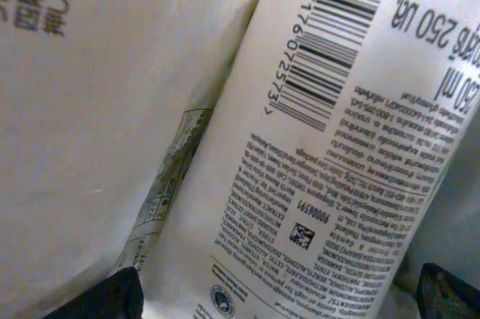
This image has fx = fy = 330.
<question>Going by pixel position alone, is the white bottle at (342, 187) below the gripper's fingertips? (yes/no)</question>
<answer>No.</answer>
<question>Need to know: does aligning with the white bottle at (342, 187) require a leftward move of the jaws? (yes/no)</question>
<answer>No.</answer>
